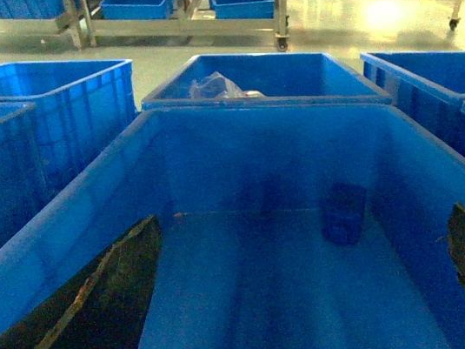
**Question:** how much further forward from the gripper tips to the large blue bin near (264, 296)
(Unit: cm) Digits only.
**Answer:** 16.6

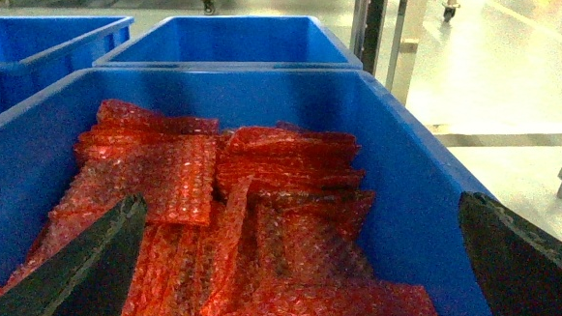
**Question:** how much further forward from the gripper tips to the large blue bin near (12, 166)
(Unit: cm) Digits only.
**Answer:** 17.4

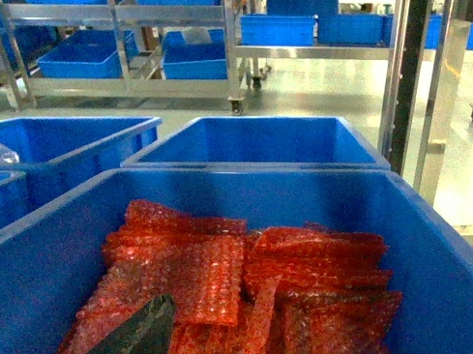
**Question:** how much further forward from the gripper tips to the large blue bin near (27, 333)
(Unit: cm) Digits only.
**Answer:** 13.4

